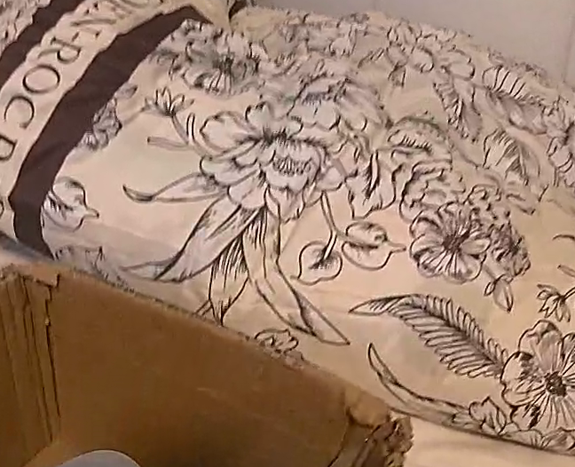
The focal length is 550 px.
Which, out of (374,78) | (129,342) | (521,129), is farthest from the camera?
(521,129)

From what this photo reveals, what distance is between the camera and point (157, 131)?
433mm

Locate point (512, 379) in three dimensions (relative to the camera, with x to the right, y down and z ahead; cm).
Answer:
(18.6, 10.3, 40.7)

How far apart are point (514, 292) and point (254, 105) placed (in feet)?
0.85

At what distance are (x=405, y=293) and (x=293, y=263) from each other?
0.09 metres

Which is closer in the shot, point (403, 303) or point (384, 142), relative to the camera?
point (403, 303)

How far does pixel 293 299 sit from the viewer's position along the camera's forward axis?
415 mm

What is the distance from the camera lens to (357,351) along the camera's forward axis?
416 mm

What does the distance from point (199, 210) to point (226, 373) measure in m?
0.18

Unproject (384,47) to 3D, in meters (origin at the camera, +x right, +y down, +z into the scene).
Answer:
(0.119, -0.212, 0.596)

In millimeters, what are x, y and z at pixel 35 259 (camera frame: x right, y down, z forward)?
(-269, 22, 551)

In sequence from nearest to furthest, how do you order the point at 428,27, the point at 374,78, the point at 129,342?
the point at 129,342 < the point at 374,78 < the point at 428,27

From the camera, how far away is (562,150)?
593mm

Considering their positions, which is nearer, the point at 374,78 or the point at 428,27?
the point at 374,78

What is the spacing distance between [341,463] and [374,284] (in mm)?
181

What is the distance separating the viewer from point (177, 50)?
479 millimetres

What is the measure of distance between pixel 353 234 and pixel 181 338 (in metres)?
0.20

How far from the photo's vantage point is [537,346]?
0.41 metres

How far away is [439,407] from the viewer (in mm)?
419

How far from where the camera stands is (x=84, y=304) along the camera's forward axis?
0.924ft

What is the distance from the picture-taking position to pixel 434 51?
619 millimetres

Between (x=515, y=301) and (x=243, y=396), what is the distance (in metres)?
0.27

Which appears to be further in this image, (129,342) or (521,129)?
(521,129)
